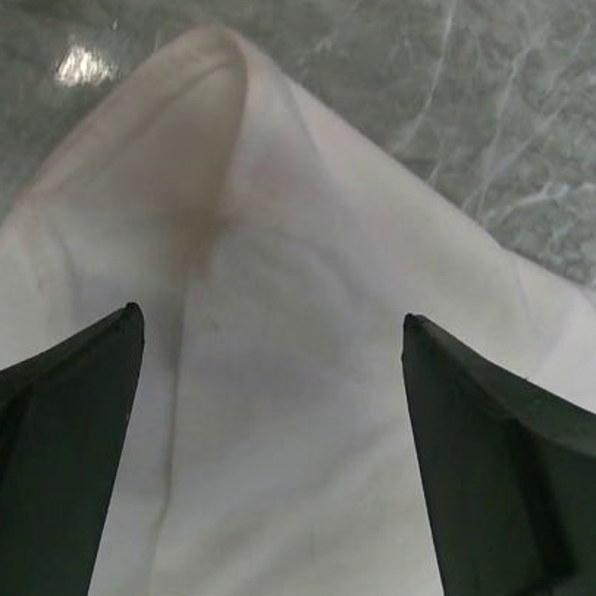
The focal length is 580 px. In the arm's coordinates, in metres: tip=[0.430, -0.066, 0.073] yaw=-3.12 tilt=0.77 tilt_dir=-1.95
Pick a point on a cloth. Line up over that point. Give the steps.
Cloth: at (213, 200)
Where the gripper would land: (221, 276)
Offset right in the image ≈ -0.002 m
Offset up in the image ≈ 0.027 m
Image right, in the arm's axes = (cos(yaw), sin(yaw)) = (cos(-3.12), sin(-3.12)) = (-1.000, -0.022)
Image up, in the arm's axes = (-sin(yaw), cos(yaw)) = (0.022, -1.000)
Move = offset right × image right + offset up × image up = -0.002 × (-1.000, -0.022) + 0.027 × (0.022, -1.000) = (0.003, -0.027) m
New position = tip + move = (0.430, -0.066) + (0.003, -0.027) = (0.433, -0.093) m
Distance to move = √(0.003² + (-0.027)²) = 0.027 m
Already lined up (within 0.02 m)? 0.027 ≥ 0.02, so no
